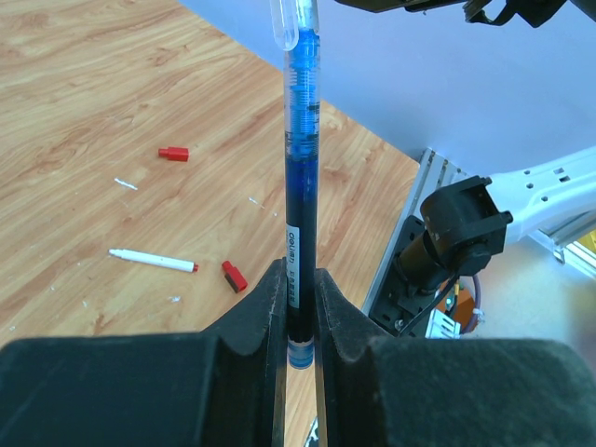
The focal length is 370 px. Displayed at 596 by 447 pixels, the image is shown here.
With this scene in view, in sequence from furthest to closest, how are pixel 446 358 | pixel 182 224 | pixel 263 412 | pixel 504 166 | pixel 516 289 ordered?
1. pixel 504 166
2. pixel 516 289
3. pixel 182 224
4. pixel 263 412
5. pixel 446 358

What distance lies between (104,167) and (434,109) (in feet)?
1.754

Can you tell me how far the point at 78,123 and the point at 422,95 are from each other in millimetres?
530

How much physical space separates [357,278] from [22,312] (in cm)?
32.8

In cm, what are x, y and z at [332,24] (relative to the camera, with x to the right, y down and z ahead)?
(5.0, -34.8, 62.2)

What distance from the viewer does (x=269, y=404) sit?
7.9cm

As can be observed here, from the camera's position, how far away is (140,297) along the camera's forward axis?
0.331 metres

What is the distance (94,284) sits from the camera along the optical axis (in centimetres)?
32.2

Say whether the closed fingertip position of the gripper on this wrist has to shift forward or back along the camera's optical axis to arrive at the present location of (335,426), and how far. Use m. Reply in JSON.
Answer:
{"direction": "back", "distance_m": 0.085}

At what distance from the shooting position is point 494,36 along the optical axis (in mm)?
540

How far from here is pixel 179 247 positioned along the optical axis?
14.75 inches

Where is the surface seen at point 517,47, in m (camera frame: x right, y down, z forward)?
(0.320, -0.269, 0.538)

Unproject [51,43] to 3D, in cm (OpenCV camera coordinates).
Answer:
(-33.0, -24.0, 47.0)

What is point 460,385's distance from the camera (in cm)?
3.1

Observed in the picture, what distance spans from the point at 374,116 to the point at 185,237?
46.2 centimetres

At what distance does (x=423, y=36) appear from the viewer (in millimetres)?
581

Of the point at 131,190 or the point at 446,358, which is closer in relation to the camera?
the point at 446,358

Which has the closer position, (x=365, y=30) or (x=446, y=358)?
(x=446, y=358)

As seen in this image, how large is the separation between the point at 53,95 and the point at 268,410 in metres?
0.490

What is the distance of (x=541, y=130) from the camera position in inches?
23.45

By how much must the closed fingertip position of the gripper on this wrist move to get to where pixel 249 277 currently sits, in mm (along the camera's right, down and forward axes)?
(-57, 36, 236)

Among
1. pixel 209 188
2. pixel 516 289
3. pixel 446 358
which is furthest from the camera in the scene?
pixel 516 289

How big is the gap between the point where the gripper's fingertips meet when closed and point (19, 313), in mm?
270

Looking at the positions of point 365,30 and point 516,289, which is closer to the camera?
point 516,289

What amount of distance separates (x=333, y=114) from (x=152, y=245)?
40.2 cm

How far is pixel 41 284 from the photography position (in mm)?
304

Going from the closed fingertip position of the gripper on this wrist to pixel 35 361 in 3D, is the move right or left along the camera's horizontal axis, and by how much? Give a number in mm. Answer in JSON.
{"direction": "left", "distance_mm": 24}
